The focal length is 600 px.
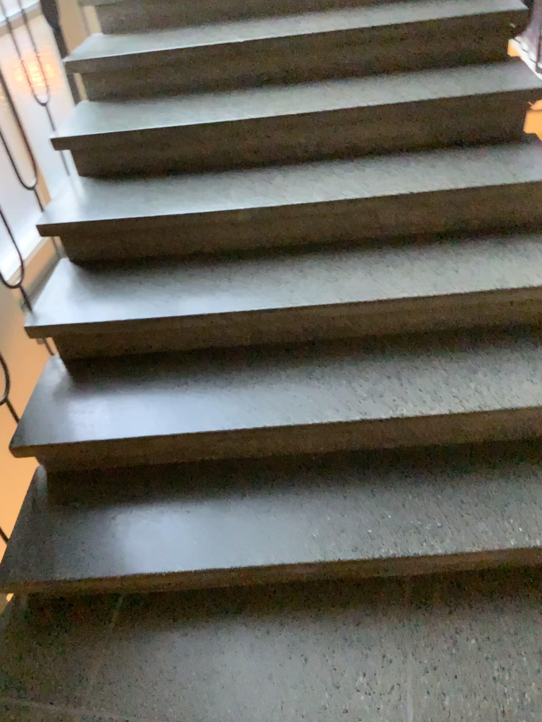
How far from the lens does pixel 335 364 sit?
1.72 m

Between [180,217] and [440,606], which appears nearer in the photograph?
[440,606]

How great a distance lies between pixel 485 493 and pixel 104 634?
1.00 m

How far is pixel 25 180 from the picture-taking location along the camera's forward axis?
8.18 feet

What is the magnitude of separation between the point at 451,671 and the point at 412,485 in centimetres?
43

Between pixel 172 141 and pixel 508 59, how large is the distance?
1.20 m

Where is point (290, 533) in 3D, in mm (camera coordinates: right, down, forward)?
(52, 441, 1483)

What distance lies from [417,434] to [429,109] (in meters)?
1.05

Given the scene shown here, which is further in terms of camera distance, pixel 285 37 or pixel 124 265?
pixel 285 37

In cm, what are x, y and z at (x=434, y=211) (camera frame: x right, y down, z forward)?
(50, -43, 184)

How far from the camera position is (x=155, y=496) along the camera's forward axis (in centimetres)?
162

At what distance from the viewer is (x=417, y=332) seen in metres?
1.77

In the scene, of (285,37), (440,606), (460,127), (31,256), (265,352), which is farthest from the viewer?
(31,256)

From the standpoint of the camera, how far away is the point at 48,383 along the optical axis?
184cm

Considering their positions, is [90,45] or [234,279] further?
[90,45]

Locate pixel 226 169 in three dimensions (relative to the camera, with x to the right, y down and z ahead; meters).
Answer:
(-0.15, -0.63, 2.07)

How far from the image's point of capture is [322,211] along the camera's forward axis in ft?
6.13

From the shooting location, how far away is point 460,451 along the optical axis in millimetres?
1628

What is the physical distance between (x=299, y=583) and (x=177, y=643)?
0.32 metres

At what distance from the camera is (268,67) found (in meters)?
2.16

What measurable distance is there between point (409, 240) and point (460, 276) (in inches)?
10.3

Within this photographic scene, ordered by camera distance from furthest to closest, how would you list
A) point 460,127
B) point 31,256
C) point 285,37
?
1. point 31,256
2. point 285,37
3. point 460,127

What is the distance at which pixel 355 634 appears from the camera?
141cm
